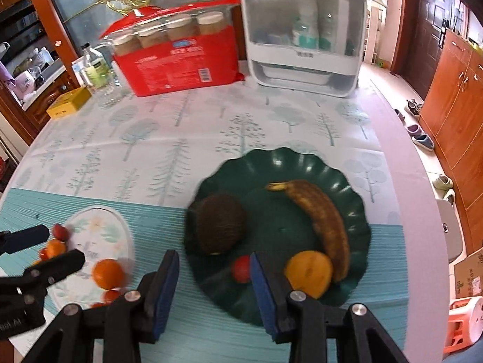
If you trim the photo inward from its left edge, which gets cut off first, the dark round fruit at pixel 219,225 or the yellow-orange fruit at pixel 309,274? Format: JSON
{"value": "the dark round fruit"}
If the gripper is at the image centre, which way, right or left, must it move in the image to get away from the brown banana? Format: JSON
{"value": "left"}
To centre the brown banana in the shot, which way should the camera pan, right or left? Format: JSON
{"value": "right"}
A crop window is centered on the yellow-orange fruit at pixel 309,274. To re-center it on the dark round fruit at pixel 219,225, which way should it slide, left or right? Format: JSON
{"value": "left"}
